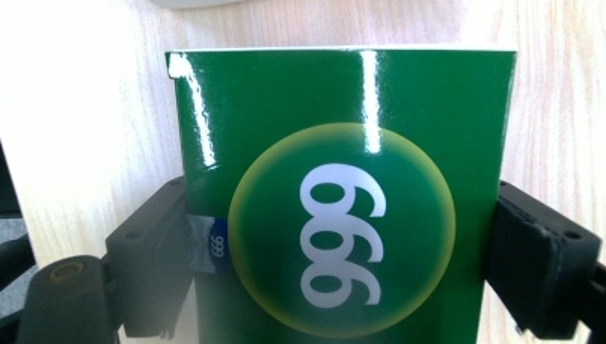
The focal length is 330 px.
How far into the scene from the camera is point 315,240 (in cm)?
7.8

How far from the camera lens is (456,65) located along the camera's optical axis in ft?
0.227

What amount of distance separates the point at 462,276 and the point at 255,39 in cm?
13.4

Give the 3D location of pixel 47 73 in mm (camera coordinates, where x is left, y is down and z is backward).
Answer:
(130, -50, -165)

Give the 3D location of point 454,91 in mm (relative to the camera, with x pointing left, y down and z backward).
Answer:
(-33, -17, -71)

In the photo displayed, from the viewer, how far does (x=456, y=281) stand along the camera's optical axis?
0.082 meters

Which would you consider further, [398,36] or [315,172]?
[398,36]

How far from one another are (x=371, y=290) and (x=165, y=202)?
2.16 inches

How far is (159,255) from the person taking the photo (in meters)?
0.068

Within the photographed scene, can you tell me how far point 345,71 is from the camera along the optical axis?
2.77 inches

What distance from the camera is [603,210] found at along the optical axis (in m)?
0.168

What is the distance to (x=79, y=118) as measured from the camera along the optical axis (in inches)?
6.65

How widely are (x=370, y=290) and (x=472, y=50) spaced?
0.194 feet

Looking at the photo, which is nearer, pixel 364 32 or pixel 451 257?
pixel 451 257

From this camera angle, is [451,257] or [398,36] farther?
[398,36]

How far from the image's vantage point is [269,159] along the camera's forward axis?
76 millimetres

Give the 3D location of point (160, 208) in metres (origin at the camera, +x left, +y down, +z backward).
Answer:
(0.034, 0.009, -0.077)

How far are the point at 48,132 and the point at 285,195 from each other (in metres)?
0.162

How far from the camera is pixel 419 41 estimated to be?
15.5 cm

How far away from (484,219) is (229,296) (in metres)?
0.066

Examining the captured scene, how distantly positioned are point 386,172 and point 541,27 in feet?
0.453
